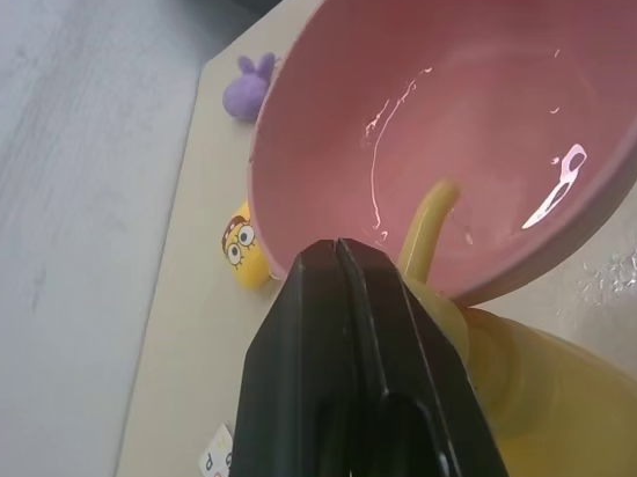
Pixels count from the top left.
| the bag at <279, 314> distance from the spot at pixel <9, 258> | no bag visible |
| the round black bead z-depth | round black bead not found |
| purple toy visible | yes |
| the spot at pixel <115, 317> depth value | 64cm |
